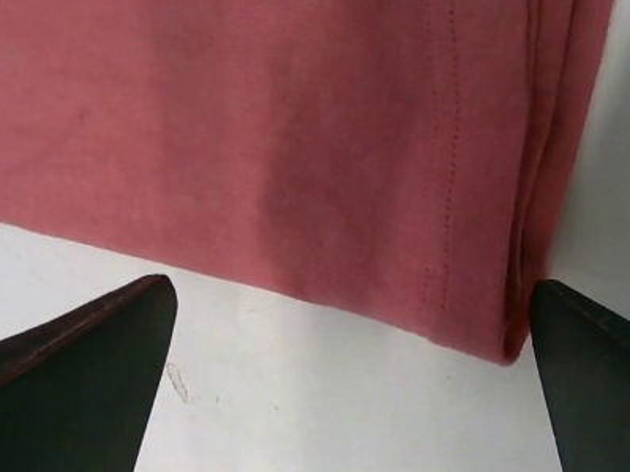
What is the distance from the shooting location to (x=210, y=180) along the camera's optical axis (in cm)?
19.3

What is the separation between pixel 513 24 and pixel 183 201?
11.7 cm

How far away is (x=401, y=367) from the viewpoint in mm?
191

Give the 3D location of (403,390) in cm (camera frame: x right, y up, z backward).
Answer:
(2.8, -4.9, -19.4)

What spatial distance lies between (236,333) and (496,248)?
105 millimetres

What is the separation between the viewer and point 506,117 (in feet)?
0.45

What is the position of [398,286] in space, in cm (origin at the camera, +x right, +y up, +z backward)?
(2.3, -1.4, -17.0)

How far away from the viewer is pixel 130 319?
12.9 cm

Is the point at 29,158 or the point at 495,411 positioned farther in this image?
the point at 29,158

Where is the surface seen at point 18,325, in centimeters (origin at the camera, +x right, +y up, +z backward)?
(-12.7, -3.9, -27.8)

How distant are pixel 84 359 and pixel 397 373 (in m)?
0.11

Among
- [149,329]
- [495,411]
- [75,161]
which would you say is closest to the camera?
[149,329]

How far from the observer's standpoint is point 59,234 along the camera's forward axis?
0.24m

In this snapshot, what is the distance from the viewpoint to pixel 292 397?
0.22 m

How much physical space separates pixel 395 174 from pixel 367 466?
0.11m

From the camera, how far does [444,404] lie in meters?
0.19

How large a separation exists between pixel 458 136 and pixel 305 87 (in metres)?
0.04

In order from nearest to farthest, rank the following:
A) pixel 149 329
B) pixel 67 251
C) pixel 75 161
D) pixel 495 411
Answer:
pixel 149 329, pixel 495 411, pixel 75 161, pixel 67 251

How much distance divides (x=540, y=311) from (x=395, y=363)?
0.211 ft

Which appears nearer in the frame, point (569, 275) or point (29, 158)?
point (569, 275)

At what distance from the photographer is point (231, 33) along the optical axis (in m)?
0.17

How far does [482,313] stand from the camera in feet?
0.51
